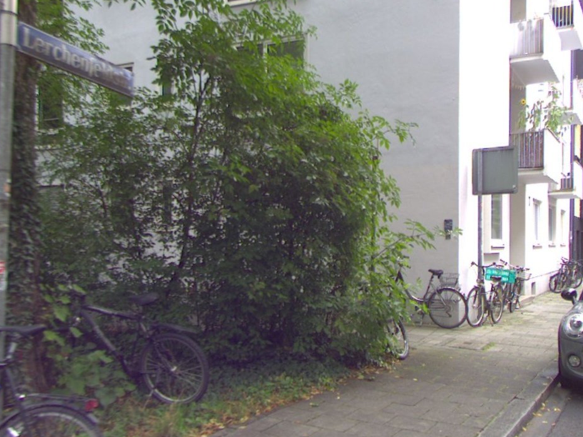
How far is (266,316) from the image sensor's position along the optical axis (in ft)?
21.6

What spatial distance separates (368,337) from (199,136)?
308 centimetres

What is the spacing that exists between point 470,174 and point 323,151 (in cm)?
613

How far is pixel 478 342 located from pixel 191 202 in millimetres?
4701

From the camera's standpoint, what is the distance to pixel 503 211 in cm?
1384

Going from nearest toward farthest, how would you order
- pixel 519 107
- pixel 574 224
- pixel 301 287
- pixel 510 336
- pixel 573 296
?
1. pixel 301 287
2. pixel 573 296
3. pixel 510 336
4. pixel 519 107
5. pixel 574 224

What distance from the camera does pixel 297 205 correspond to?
7.13 metres

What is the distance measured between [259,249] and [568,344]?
3.53 meters

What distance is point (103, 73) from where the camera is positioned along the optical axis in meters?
4.19

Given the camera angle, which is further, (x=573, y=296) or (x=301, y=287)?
(x=573, y=296)

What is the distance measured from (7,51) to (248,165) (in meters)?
3.69

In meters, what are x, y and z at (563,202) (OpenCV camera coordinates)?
(10.33, -0.58, 23.71)

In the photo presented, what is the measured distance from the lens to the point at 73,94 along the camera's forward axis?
9458mm

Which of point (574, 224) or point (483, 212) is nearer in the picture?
point (483, 212)

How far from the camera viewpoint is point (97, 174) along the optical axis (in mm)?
6571

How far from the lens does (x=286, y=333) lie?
7.02 meters

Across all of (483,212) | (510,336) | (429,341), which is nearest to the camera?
(429,341)

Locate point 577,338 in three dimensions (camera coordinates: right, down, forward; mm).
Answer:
(3060, 1240, 6632)

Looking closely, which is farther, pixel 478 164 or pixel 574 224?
pixel 574 224

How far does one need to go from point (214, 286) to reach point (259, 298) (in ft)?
3.49

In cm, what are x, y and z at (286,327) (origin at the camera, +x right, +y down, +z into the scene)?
(-5, 120, 700)

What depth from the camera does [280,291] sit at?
6.35 m

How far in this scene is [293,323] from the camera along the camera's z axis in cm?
740
